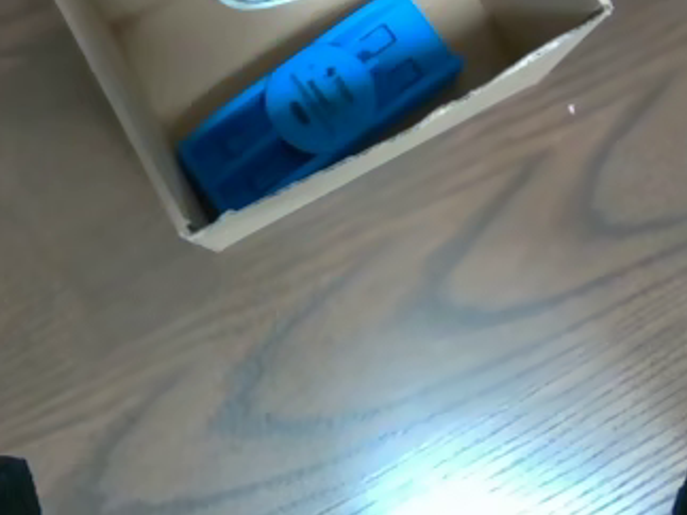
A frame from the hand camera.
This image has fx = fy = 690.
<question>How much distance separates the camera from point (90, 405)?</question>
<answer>352 millimetres</answer>
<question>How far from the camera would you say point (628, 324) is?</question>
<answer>362 millimetres</answer>
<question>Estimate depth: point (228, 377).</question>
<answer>355 millimetres</answer>
